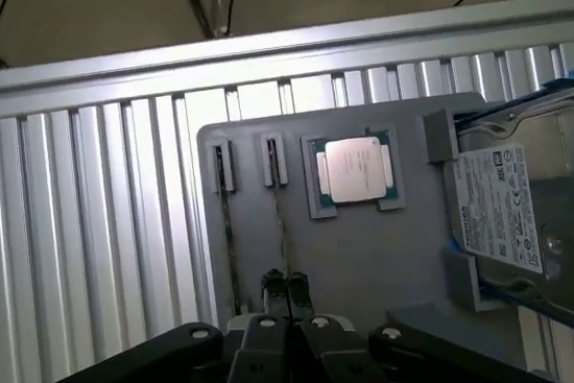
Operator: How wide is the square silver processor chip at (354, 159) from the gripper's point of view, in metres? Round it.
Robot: Roughly 0.04 m.
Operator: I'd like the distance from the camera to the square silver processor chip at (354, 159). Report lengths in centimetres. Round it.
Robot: Estimated at 27 cm.
